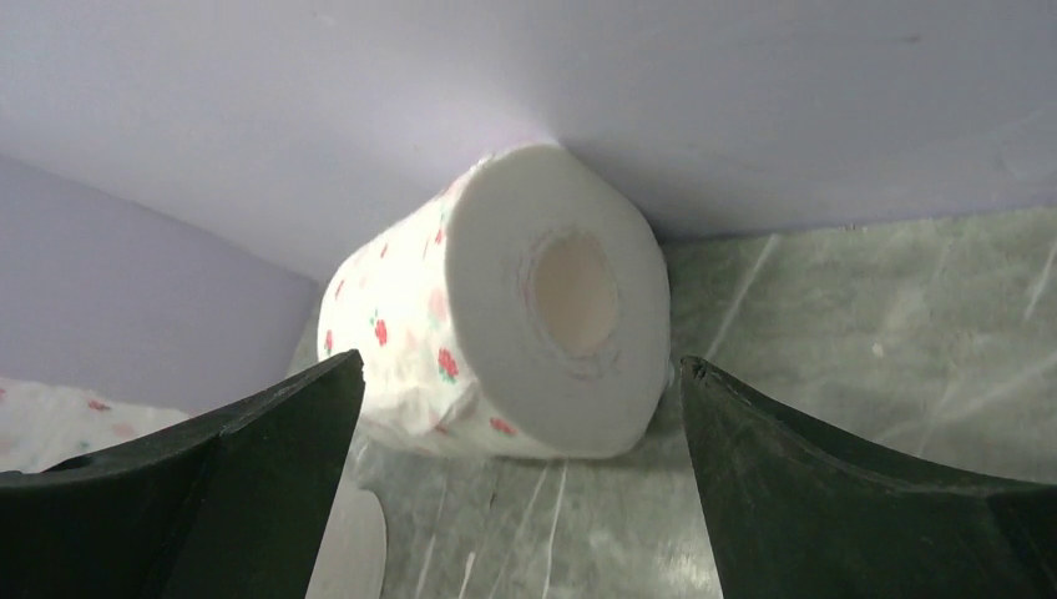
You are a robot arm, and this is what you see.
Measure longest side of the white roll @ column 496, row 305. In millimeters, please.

around 150 mm

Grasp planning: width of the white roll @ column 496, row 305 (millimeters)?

around 101 mm

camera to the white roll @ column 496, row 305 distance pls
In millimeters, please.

around 168 mm

